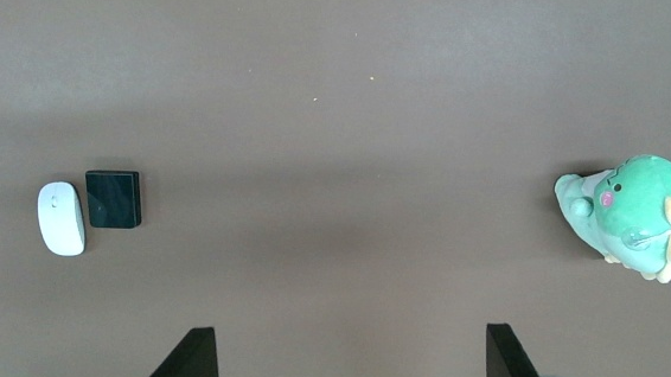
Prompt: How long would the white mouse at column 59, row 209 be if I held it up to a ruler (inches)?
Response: About 4.3 inches, I think.

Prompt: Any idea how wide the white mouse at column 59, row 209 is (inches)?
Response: About 2.4 inches across.

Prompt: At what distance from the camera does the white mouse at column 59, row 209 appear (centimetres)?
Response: Its depth is about 66.5 centimetres.

